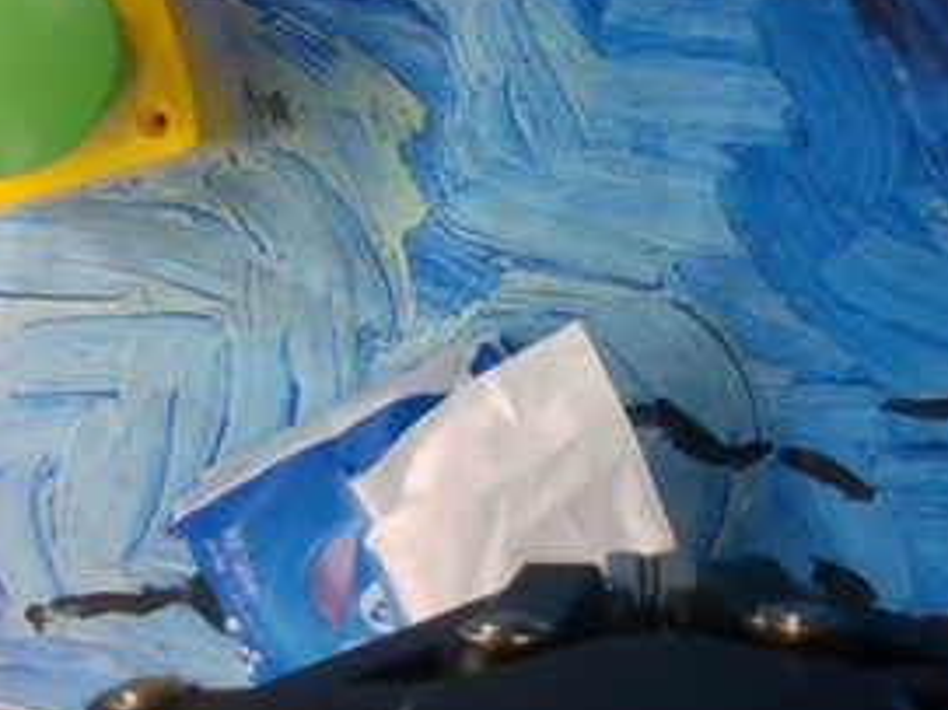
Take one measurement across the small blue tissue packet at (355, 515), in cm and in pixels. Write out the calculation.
True size ≈ 11.2 cm
Edges: (199, 566), (629, 428)
Apparent size = √((629 - 199)² + (566 - 428)²) = 452 px
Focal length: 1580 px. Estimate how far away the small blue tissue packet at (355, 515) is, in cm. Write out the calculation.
Distance = focal length · true size / apparent size = 1580 · 11.2 / 452 = 39.2 cm
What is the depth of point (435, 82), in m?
0.44
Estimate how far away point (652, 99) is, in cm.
44.1
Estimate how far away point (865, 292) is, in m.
0.44
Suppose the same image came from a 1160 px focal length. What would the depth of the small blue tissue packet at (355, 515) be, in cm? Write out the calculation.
Distance = focal length · true size / apparent size = 1160 · 11.2 / 452 = 28.7 cm
